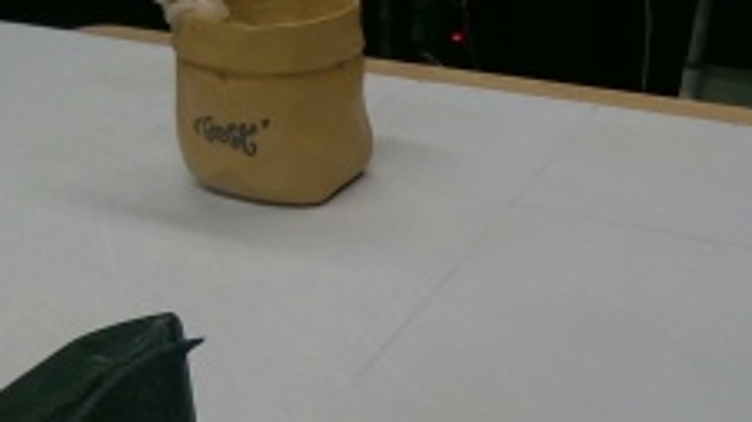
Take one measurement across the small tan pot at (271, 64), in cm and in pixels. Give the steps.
Physical size ≈ 7.7 cm
Edge pixels: (176, 99), (359, 92)
Size in pixels = √((359 - 176)² + (99 - 92)²) = 183 px
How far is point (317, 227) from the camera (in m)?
0.30
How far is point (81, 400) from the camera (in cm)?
6.7
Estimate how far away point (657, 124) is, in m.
0.41
